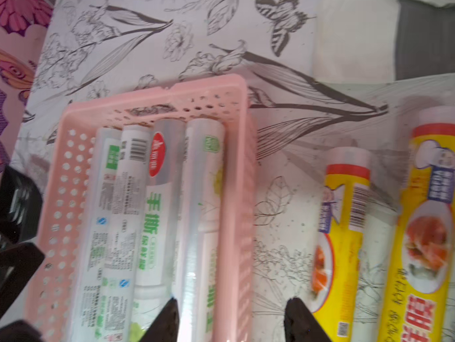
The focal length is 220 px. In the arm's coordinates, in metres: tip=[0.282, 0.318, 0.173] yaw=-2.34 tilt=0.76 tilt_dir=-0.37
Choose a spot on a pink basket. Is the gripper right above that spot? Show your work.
Pink basket: pixel (216, 96)
Spot straight below the gripper: (286, 269)
Offset right in the picture ≈ -0.056 m
Offset up in the picture ≈ 0.164 m
Picture right, in the arm's axes = (cos(yaw), sin(yaw)) = (cos(-2.34), sin(-2.34)) = (-0.696, -0.718)
Picture up, in the arm's axes = (-sin(yaw), cos(yaw)) = (0.718, -0.696)
Move = offset right × picture right + offset up × picture up = -0.056 × (-0.696, -0.718) + 0.164 × (0.718, -0.696) = (0.157, -0.074) m
Target = tip + move = (0.282, 0.318) + (0.157, -0.074) = (0.439, 0.244) m
Length of the move = √(0.157² + (-0.074)²) = 0.174 m
Lined up (within 0.02 m)? 0.174 ≥ 0.02, so no
